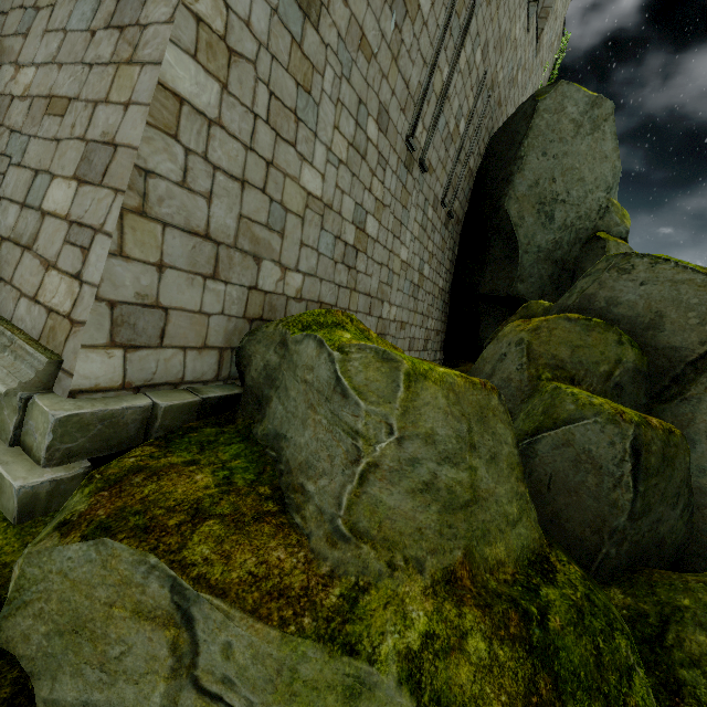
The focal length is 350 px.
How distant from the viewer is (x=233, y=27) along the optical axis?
3.29 m

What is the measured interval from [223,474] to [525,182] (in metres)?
11.2

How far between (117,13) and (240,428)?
3.93 metres

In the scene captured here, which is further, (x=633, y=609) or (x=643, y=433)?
(x=643, y=433)

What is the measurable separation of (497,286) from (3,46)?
37.0 feet

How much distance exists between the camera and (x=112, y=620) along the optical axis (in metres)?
1.61

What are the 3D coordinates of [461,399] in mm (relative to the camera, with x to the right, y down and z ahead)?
(734, 312, 2408)

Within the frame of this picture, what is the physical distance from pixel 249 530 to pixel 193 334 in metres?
2.16

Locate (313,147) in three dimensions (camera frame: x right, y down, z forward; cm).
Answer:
(-53, -269, 462)

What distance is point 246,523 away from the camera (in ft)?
6.68

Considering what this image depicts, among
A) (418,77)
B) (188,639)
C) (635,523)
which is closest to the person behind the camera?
(188,639)

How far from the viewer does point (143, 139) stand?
2783 millimetres

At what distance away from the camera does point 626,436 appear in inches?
113

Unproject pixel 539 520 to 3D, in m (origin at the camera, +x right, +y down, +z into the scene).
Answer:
(1.56, 1.40, 2.96)

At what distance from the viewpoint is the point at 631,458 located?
2812 millimetres

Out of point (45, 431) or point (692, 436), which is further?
point (692, 436)

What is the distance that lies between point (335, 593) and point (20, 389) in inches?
101

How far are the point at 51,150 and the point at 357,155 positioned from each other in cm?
392

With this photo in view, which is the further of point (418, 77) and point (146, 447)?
point (418, 77)

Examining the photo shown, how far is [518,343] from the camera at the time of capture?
4562mm

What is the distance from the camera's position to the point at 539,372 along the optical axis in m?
4.06

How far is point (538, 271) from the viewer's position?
1070 centimetres

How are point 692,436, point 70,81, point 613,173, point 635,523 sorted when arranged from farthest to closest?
1. point 613,173
2. point 692,436
3. point 70,81
4. point 635,523
